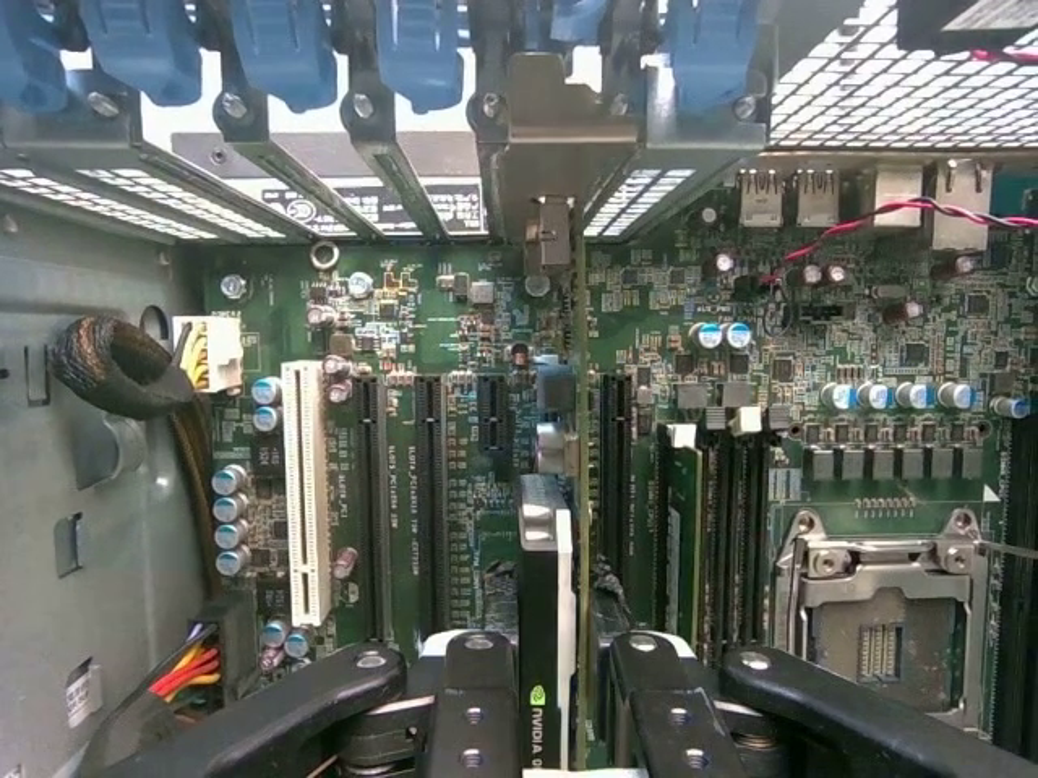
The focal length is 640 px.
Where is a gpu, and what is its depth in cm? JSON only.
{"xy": [550, 600], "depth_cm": 12.8}
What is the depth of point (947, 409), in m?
0.218
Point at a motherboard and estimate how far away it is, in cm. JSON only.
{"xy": [910, 323], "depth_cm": 21.4}
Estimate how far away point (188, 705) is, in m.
0.187
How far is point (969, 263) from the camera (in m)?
0.205
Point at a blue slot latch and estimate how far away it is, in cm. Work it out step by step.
Position in the image: (278, 47)
Opposite edges: (240, 62), (330, 42)
Apparent size = √((330 − 240)² + (62 − 42)²) = 92 px
Real size ≈ 1.3 cm
Distance from the camera = focal length × real size ÷ apparent size = 640 × 1.3 ÷ 92 = 9.0 cm
